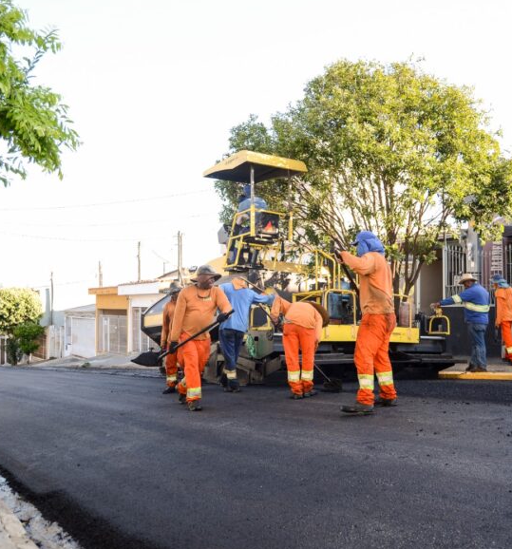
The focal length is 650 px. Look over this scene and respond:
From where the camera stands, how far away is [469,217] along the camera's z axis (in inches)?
530

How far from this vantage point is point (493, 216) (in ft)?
44.8

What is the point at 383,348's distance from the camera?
6.97 meters

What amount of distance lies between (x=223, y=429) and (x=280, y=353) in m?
3.20

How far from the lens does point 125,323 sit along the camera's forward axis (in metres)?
32.5

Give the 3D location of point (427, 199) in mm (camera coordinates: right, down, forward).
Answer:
(3436, -1490, 13012)

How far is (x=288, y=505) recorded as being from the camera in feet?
12.7

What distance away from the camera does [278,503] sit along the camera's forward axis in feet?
12.9

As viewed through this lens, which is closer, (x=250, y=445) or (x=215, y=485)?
(x=215, y=485)

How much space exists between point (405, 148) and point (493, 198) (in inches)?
87.4

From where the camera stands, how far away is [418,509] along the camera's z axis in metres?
3.62

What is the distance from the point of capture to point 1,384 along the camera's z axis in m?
14.7

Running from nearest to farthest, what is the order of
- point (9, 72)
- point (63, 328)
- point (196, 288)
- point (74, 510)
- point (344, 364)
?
point (74, 510), point (9, 72), point (196, 288), point (344, 364), point (63, 328)

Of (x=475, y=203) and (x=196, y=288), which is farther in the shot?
(x=475, y=203)

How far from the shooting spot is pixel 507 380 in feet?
32.7

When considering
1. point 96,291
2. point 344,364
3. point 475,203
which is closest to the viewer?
point 344,364

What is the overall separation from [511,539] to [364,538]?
0.71m

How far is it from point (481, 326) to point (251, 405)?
457cm

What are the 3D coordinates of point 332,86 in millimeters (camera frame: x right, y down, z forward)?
(1675, -4083, 14172)

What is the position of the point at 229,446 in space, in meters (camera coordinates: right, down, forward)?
(-0.23, 1.46, 5.52)

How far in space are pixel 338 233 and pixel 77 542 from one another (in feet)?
40.7

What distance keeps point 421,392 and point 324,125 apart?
735 centimetres

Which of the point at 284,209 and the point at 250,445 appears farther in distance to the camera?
the point at 284,209
